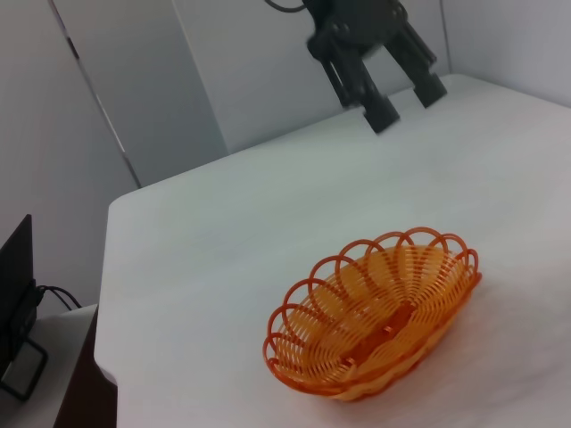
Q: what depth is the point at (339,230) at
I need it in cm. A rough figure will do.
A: I'd say 57 centimeters.
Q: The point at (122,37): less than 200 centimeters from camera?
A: yes
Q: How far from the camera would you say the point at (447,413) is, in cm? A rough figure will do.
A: 34 centimeters or so.
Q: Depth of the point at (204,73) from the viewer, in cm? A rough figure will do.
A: It's roughly 82 centimeters from the lens.
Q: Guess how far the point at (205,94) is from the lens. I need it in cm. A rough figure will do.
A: Close to 86 centimeters.
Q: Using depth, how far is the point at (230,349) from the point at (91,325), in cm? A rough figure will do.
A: approx 57 centimeters
